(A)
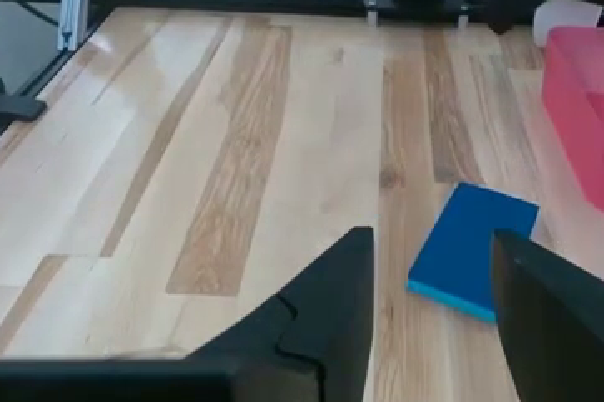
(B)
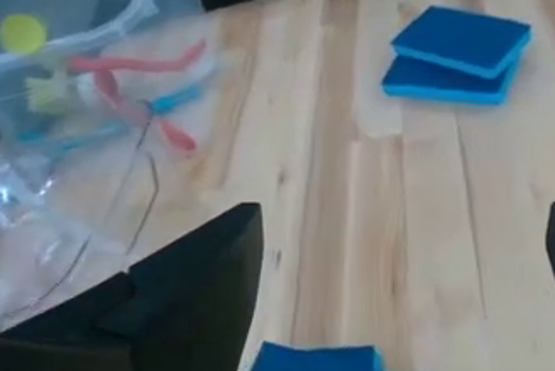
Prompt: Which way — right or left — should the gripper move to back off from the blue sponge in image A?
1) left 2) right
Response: 1

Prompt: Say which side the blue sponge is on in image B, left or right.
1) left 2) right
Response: 2

